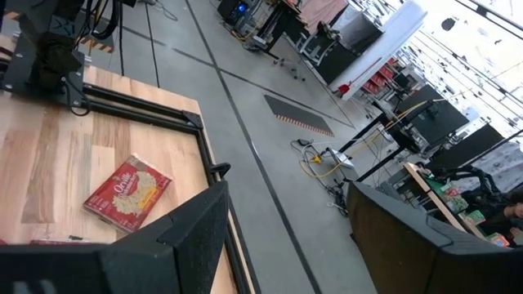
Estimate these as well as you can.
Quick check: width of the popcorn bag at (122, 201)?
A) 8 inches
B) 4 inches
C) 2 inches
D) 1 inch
B
